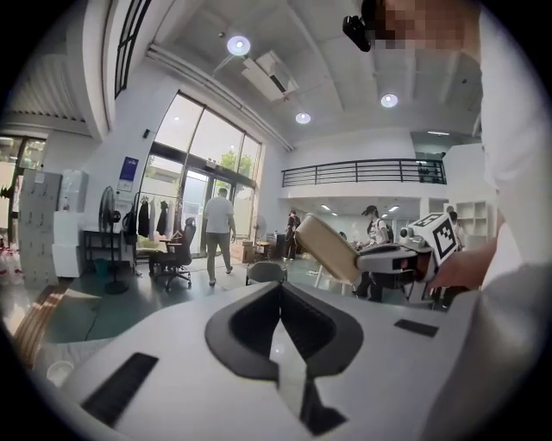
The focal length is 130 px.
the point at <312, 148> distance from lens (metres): 4.875
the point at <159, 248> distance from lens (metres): 2.176
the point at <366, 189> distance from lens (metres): 3.649
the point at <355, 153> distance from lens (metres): 3.934
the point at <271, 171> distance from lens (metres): 4.859
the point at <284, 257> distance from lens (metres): 4.357
